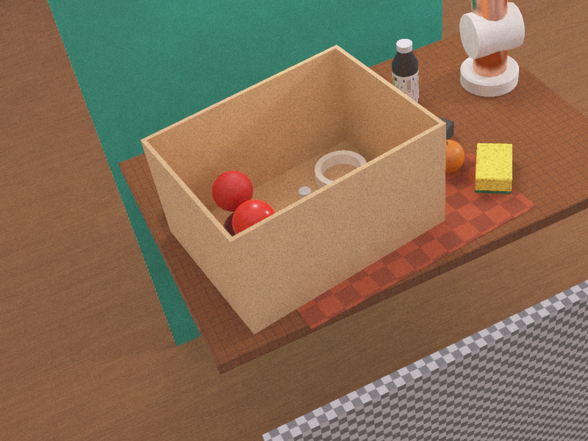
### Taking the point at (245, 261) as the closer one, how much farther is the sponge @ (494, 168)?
~0.26 meters.

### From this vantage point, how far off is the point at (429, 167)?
~1.35 meters.

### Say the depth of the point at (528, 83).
~1.71 meters.

